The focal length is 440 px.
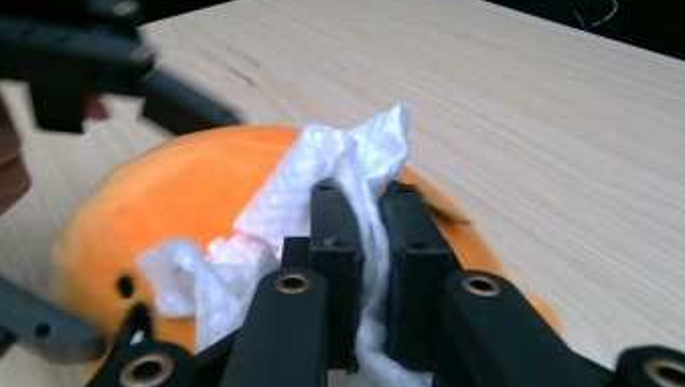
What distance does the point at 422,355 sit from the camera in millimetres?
80

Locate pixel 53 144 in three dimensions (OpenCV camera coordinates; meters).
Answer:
(-0.213, -0.036, 0.310)

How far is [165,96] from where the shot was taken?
0.147 meters

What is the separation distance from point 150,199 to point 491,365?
3.93 inches

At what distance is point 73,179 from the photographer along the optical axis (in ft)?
0.927

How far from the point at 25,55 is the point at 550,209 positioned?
271 mm

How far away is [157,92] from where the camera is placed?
5.75 inches

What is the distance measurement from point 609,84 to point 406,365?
15.86 inches

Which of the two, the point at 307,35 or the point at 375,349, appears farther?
the point at 307,35

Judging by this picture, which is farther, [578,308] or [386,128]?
[578,308]

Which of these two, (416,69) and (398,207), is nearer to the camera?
(398,207)

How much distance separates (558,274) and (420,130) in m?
0.142

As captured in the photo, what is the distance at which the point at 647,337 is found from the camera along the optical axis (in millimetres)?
212

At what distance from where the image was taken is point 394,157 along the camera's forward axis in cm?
11.0

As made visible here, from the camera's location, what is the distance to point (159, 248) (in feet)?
0.363

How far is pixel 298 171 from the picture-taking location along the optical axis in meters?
0.106

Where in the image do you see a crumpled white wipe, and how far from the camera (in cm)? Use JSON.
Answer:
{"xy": [307, 169], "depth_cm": 10.6}

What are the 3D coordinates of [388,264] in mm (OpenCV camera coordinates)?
(9, 14, 85)
